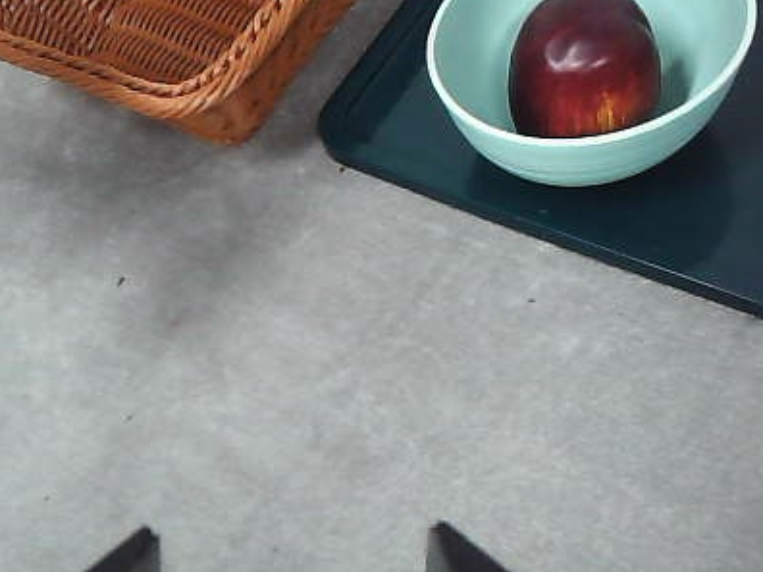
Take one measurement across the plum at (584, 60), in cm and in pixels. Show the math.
Physical size ≈ 5.4 cm
Opposite edges: (511, 60), (657, 60)
Size in the image = 657 − 511 = 146 px
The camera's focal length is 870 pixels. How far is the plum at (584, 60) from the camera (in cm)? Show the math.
Depth = focal length × physical size / size in the image = 870 × 5.4 / 146 = 32.2 cm
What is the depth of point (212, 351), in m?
0.39
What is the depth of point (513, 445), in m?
0.33
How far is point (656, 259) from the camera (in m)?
0.34
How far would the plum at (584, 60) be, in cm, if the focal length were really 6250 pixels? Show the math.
Depth = focal length × physical size / size in the image = 6250 × 5.4 / 146 = 231.2 cm
